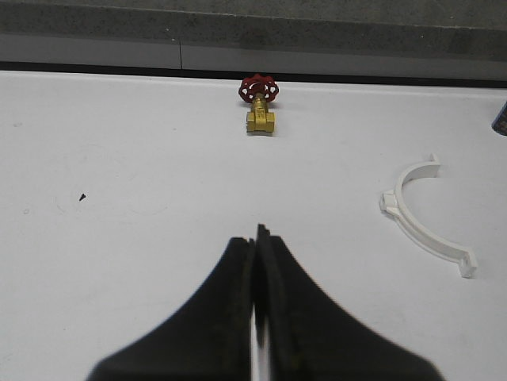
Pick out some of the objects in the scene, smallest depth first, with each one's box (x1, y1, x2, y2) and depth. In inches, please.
- black object: [88, 225, 443, 381], 2.6 in
- white curved plastic part: [380, 154, 478, 278], 16.0 in
- brass valve with red handle: [238, 74, 279, 134], 20.0 in

